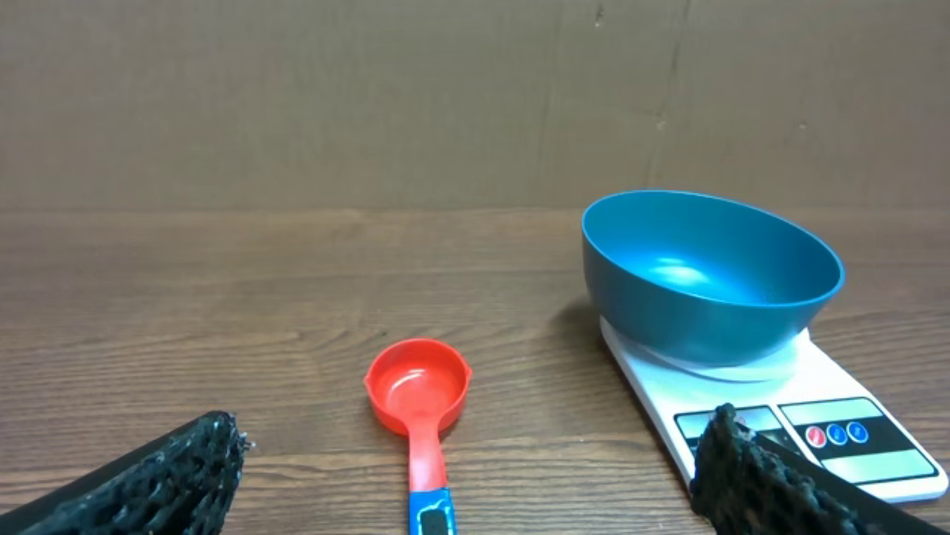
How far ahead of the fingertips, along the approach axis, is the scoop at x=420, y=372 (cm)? About 19.6 centimeters
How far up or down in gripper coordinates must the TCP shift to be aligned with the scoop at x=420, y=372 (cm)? 13.8 centimeters down
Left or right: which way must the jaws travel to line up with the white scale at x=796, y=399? Right
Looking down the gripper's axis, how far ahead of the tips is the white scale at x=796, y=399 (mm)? About 172 millimeters
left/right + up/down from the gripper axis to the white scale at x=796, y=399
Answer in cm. 20.9 centimeters to the right, 14.1 centimeters down
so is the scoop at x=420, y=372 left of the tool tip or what Yes
